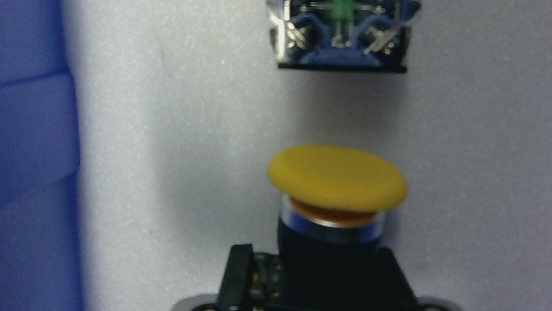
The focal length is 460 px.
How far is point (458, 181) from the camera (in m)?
0.156
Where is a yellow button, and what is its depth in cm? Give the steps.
Position in the image: (342, 179)
Opposite edges: (267, 170), (406, 186)
Span in pixels = √((406 - 267)² + (186 - 170)²) = 140 px
Actual span ≈ 4.1 cm
Depth = focal length · actual span / span in pixels = 460 · 4.1 / 140 = 13.5 cm
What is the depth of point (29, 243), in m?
0.140
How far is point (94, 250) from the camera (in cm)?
16.9
